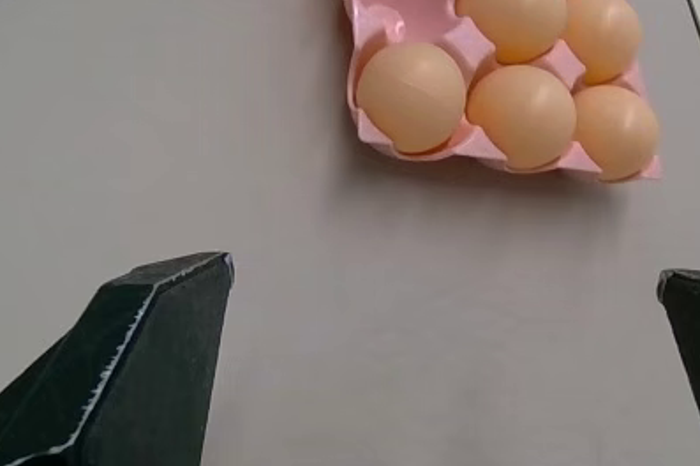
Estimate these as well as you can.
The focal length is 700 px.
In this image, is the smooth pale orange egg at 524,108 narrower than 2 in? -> Yes.
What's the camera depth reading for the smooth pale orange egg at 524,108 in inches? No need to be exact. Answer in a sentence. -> From the viewpoint of this photo, the smooth pale orange egg at 524,108 is 10 in away.
